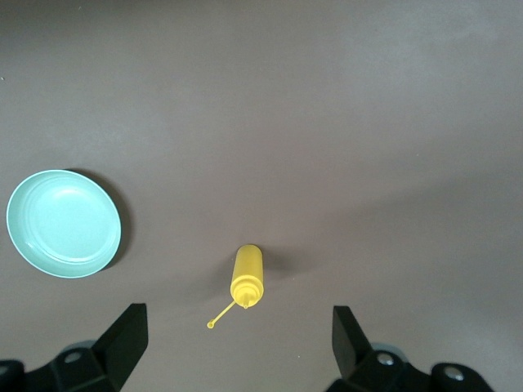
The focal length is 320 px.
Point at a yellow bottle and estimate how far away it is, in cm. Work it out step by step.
Position in the image: (248, 276)
Edge pixels: (230, 286), (261, 298)
Span in the image = √((261 − 230)² + (298 − 286)²) = 33 px
Actual span ≈ 4.7 cm
Distance = focal length × actual span / span in the image = 320 × 4.7 / 33 = 45.6 cm
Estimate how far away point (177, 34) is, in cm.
51.1
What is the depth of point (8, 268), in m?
0.596
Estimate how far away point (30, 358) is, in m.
0.636
